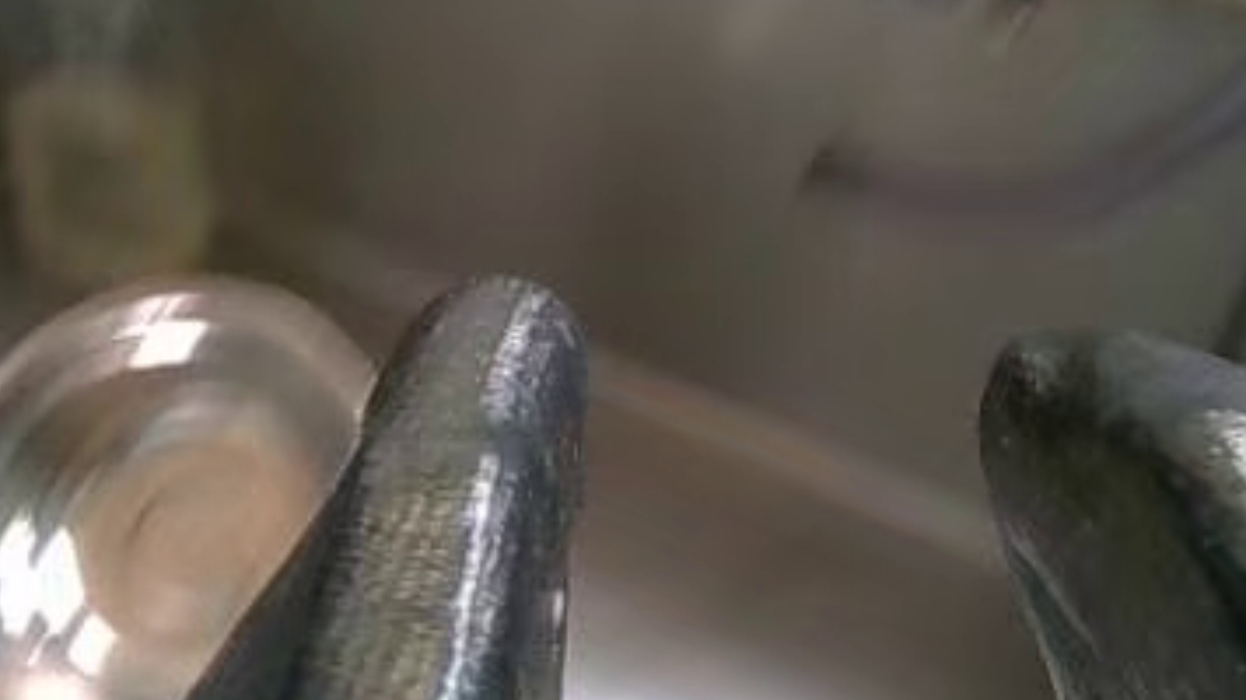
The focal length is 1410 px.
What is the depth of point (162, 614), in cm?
45.7
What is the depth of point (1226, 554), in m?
0.066
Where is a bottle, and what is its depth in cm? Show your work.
Pixel: (110, 159)
Opposite edges: (3, 84), (193, 59)
Apparent size = √((193 - 3)² + (84 - 59)²) = 192 px
Real size ≈ 7.5 cm
Distance = focal length × real size / apparent size = 1410 × 7.5 / 192 = 55.1 cm
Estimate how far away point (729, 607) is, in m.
0.492
